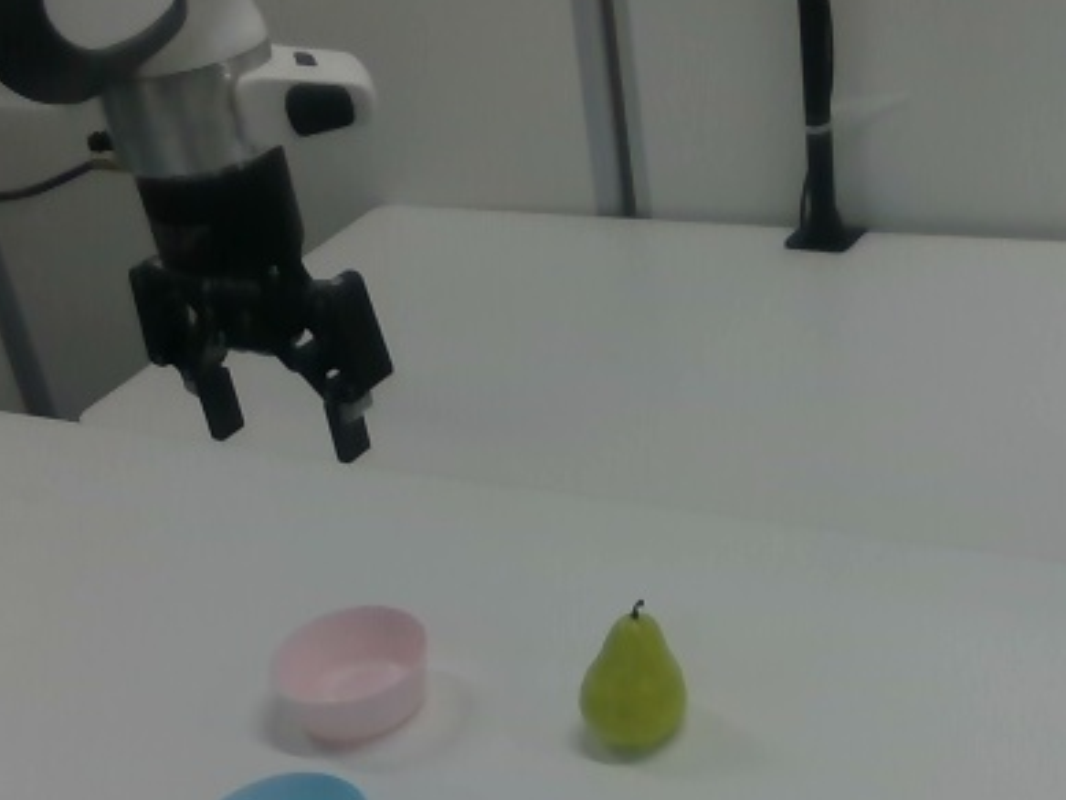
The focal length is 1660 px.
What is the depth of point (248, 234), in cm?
82.5
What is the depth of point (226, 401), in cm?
93.8
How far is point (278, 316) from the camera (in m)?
0.86
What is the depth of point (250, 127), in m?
0.80
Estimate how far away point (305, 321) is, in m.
0.87
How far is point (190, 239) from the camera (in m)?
0.82
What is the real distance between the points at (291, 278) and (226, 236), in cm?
4.2
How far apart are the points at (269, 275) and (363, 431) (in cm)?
9.7
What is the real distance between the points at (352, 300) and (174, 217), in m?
0.10
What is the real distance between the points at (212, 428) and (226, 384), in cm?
2.6
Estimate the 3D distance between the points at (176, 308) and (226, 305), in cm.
5.6
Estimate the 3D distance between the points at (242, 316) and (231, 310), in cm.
1.7
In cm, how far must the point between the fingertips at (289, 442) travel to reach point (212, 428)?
4.7
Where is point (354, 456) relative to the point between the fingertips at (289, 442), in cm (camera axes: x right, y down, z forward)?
4.0, 1.0, -2.8
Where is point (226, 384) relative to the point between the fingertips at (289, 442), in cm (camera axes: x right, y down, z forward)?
-3.7, -3.3, 1.1
